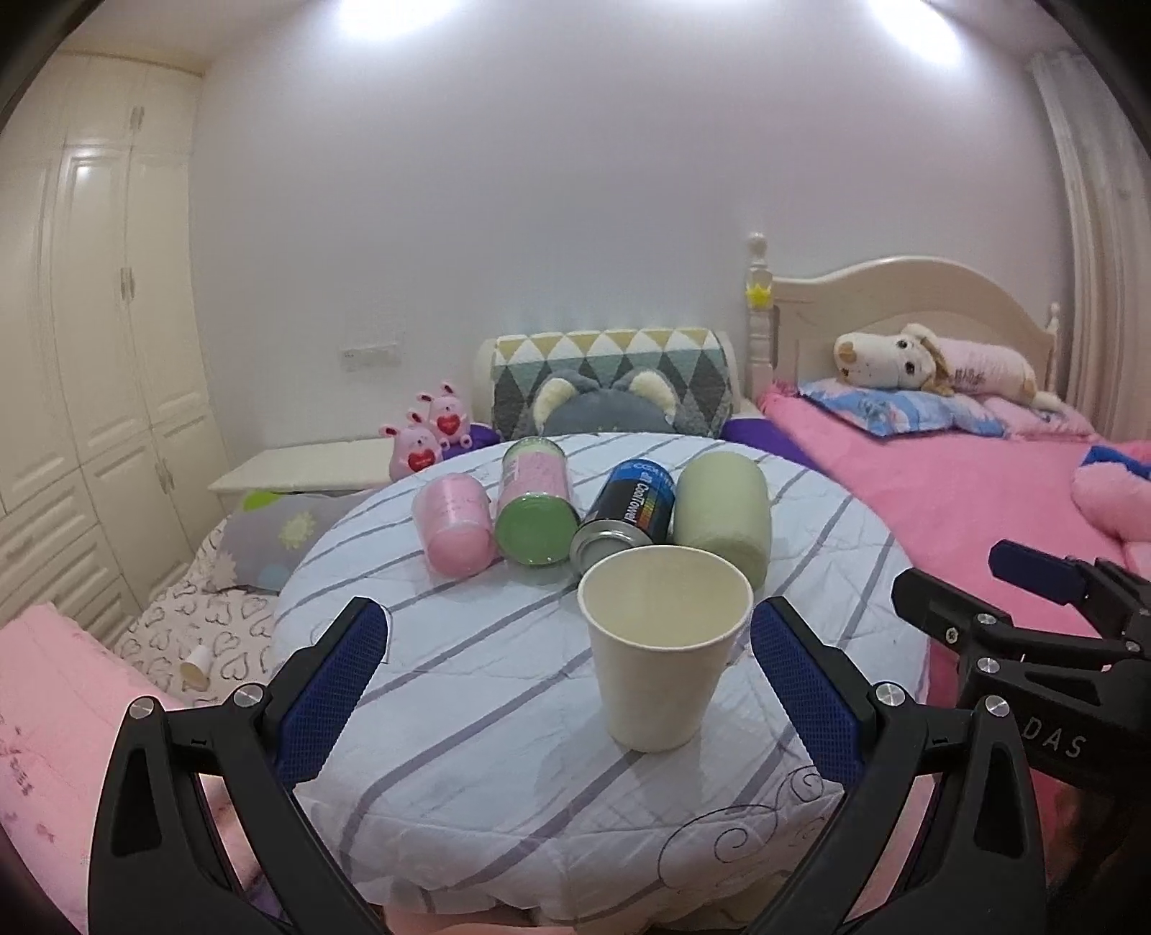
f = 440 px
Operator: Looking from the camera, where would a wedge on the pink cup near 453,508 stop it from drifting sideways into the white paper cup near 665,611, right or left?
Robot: right
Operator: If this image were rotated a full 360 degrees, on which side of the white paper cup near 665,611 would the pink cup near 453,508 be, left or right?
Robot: left
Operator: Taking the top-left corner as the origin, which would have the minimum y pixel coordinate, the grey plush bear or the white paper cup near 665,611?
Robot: the grey plush bear
